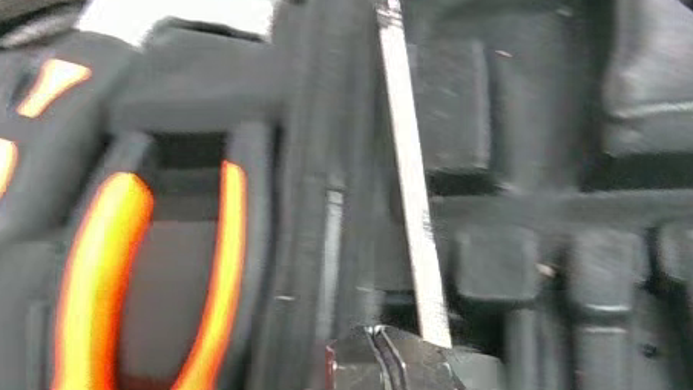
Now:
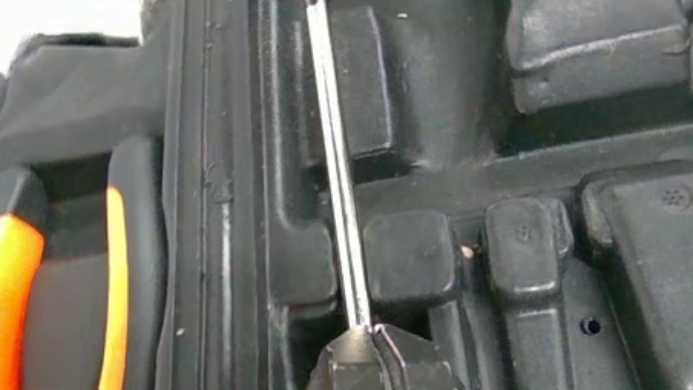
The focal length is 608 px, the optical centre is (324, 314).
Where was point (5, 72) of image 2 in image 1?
[137, 46]
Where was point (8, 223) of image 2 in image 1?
[129, 181]
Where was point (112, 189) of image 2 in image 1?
[230, 165]
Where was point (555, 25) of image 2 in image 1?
[649, 82]
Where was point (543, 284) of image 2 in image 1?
[614, 306]
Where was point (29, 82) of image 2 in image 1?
[160, 58]
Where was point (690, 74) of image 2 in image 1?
out of view
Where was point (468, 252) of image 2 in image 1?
[546, 270]
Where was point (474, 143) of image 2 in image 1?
[560, 176]
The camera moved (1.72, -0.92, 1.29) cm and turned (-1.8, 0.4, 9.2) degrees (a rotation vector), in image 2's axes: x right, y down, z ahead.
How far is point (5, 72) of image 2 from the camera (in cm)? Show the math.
In image 1: (137, 46)
Lens distortion: small
Corrected for the turn = (137, 46) rotated by (1.8, -0.4, -9.2) degrees = (87, 57)
Shift in x = 87 - 5 = 82 px
Pixels from centre = 87 - 324 = -237 px
Depth = (focal length · move right - pixels from centre · move ahead) / shift = (608 · 1.72 - (-237) · 1.29) / 82 = (1045.76 - (-305.73)) / 82 = 1351.49 / 82 = 16.5 cm
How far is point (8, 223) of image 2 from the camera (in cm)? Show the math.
In image 1: (129, 181)
Lens distortion: small
Corrected for the turn = (129, 181) rotated by (1.8, -0.4, -9.2) degrees = (103, 194)
Shift in x = 103 - 8 = 95 px
Pixels from centre = 103 - 324 = -221 px
Depth = (focal length · move right - pixels from centre · move ahead) / shift = (608 · 1.72 - (-221) · 1.29) / 95 = (1045.76 - (-285.09)) / 95 = 1330.85 / 95 = 14.0 cm
